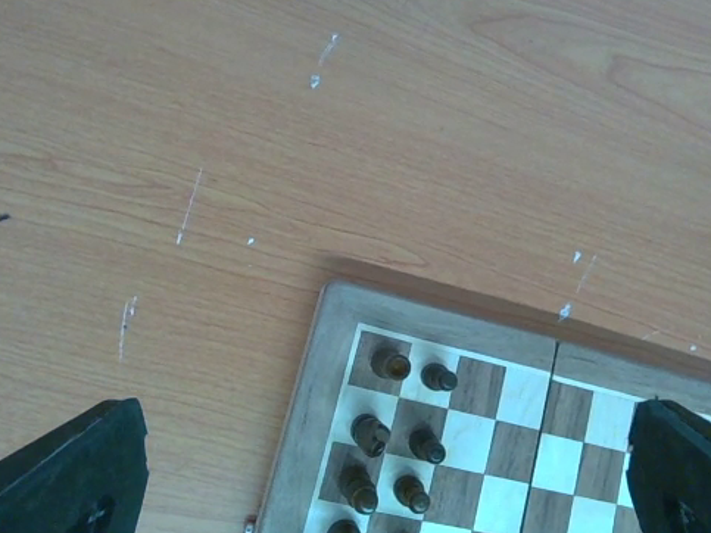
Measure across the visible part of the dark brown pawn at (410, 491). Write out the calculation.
Actual span ≈ 2.2 cm
Endpoints: (398, 479), (427, 508)
Span in pixels = √((427 − 398)² + (508 − 479)²) = 41 px
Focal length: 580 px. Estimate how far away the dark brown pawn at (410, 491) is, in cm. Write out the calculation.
Depth = focal length × actual span ÷ span in pixels = 580 × 2.2 ÷ 41 = 31.1 cm
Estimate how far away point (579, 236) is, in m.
0.386
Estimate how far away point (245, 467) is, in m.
0.320
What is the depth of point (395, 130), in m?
0.367
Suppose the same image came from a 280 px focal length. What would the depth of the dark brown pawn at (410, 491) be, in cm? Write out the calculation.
Depth = focal length × actual span ÷ span in pixels = 280 × 2.2 ÷ 41 = 15.0 cm
